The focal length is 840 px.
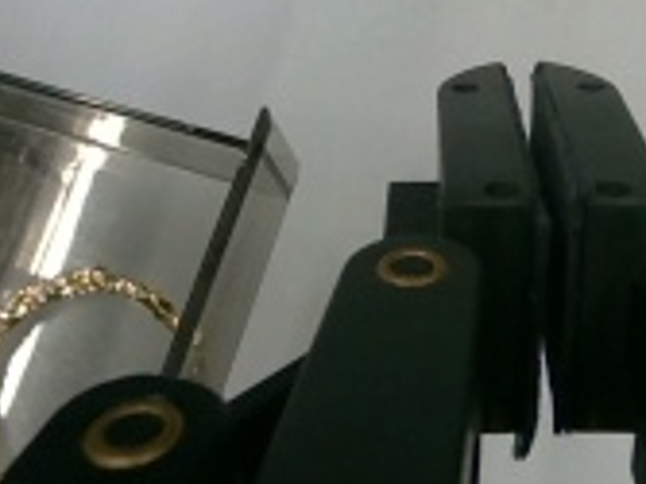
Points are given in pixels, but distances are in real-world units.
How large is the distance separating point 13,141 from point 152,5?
5.0cm

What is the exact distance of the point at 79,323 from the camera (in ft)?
0.667

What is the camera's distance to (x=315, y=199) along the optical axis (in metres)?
0.198

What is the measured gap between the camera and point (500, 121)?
9.9cm

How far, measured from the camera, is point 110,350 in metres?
0.200

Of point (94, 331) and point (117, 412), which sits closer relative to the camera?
point (117, 412)

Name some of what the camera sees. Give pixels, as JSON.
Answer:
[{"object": "gold bracelet", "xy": [25, 334]}]

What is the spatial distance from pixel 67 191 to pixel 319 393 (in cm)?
16.2

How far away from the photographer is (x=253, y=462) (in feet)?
0.231

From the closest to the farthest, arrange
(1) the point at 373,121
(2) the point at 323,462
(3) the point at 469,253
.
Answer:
(2) the point at 323,462
(3) the point at 469,253
(1) the point at 373,121

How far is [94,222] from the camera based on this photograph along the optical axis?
0.686ft

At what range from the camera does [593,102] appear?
99 millimetres

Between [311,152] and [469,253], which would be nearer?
[469,253]

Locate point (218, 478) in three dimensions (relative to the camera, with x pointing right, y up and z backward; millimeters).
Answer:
(-7, -17, -64)

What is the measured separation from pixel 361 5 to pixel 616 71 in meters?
0.065

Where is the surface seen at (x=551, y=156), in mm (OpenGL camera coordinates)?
(26, 10, -94)

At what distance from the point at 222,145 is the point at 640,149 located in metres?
0.071

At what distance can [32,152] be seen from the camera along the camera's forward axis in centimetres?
21.0
